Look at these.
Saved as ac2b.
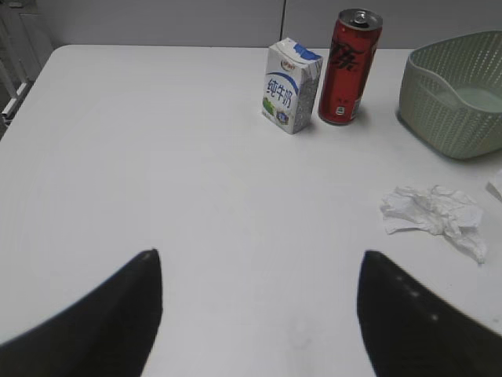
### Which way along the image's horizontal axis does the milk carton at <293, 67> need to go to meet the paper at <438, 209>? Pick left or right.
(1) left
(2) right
2

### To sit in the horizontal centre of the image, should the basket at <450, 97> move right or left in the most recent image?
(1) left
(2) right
1

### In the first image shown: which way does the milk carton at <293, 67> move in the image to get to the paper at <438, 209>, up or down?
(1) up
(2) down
2

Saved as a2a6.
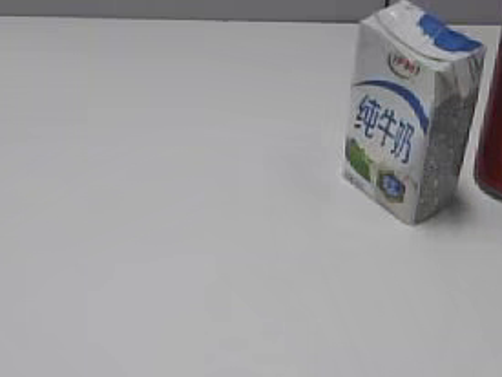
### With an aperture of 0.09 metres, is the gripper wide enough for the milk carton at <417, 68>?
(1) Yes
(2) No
1

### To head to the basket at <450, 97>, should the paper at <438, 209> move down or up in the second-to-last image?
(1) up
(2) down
1

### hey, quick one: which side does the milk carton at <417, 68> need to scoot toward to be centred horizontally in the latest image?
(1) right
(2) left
2

